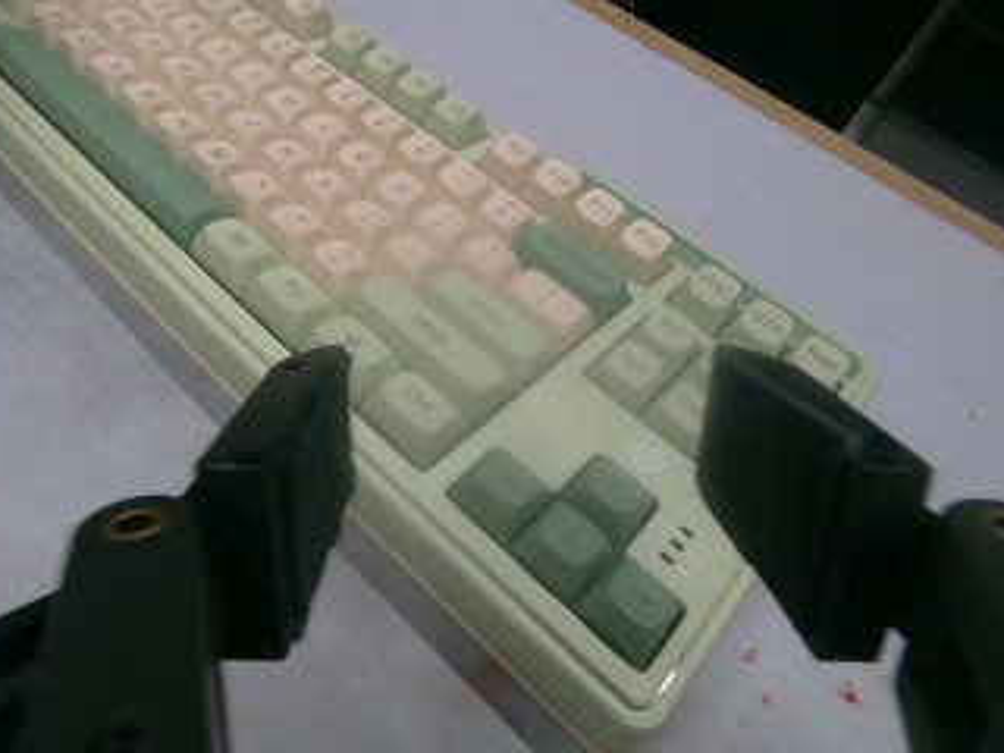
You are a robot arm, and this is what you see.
**Reading the picture upward from its lower edge, which comes last, the Ctrl key seen at column 412, row 415 or the green space bar? Format: JSON**
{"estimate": "the green space bar"}

**Would a coin placed midway between the Ctrl key seen at column 412, row 415 and the green space bar be on the right of the green space bar in the photo? Format: JSON**
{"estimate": "yes"}

**From the viewpoint of someone standing in front of the camera but facing toward the lens, on which side, left or right, does the green space bar sit relative to the Ctrl key seen at column 412, row 415? Format: JSON**
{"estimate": "right"}

